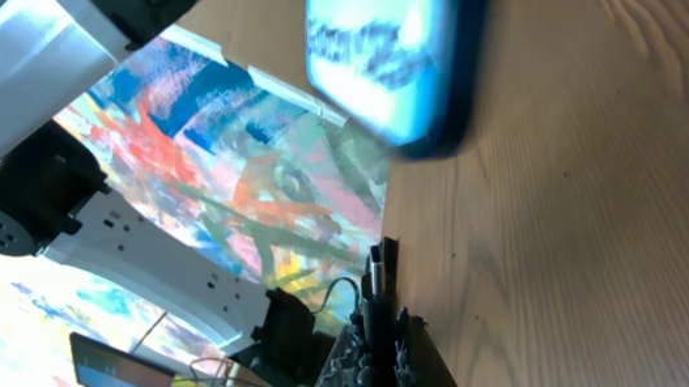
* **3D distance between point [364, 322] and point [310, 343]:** 41 cm
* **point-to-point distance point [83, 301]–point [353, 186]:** 127 cm
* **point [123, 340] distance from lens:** 180 cm
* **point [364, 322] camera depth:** 9 cm
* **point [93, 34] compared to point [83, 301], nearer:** point [93, 34]
